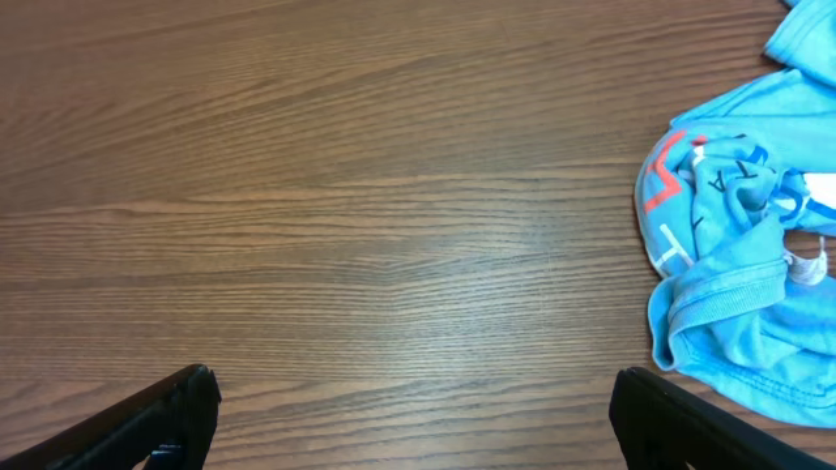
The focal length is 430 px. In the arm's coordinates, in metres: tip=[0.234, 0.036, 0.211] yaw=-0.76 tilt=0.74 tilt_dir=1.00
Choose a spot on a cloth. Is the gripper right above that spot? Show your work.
Cloth: pixel (736, 184)
Where the gripper would land: (466, 370)
Offset right in the picture ≈ 0.167 m
Offset up in the picture ≈ 0.109 m
Picture right, in the arm's axes = (cos(yaw), sin(yaw)) = (cos(-0.76), sin(-0.76)) = (0.725, -0.689)
Picture up, in the arm's axes = (-sin(yaw), cos(yaw)) = (0.689, 0.725)
Move = offset right * picture right + offset up * picture up = 0.167 * (0.725, -0.689) + 0.109 * (0.689, 0.725) = (0.196, -0.036) m
Target = tip + move = (0.234, 0.036) + (0.196, -0.036) = (0.430, 0.000) m
Distance to move = sqrt(0.196^2 + (-0.036)^2) = 0.199 m
Lined up (within 0.02 m)? 0.199 >= 0.02, so no
